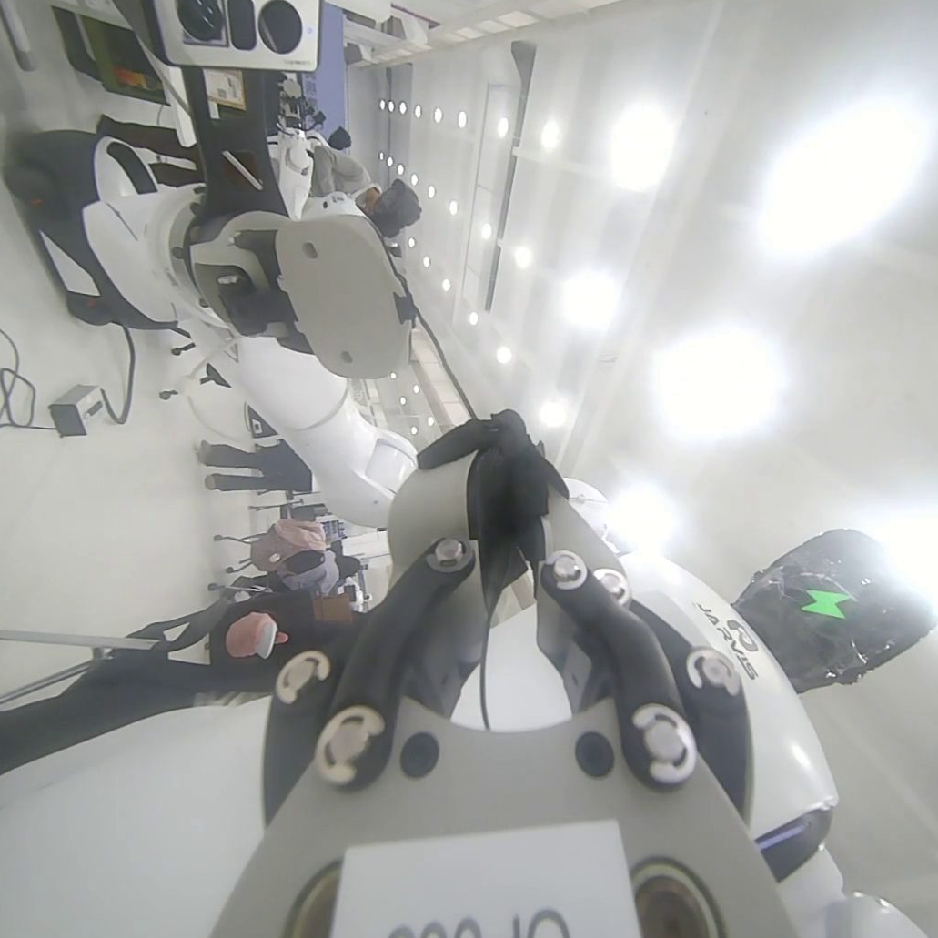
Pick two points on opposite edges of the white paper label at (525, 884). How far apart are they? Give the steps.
Actual size ≈ 3.4 cm
Opposite edges: (337, 884), (630, 884)
Apparent size = 630 − 337 = 293 px
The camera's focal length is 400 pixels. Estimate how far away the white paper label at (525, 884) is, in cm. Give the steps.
Depth = focal length × actual size ÷ apparent size = 400 × 3.4 ÷ 293 = 4.6 cm
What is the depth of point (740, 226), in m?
3.60
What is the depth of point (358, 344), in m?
0.16
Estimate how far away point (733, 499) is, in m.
3.98
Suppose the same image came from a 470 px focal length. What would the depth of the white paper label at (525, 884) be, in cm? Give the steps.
Depth = focal length × actual size ÷ apparent size = 470 × 3.4 ÷ 293 = 5.5 cm
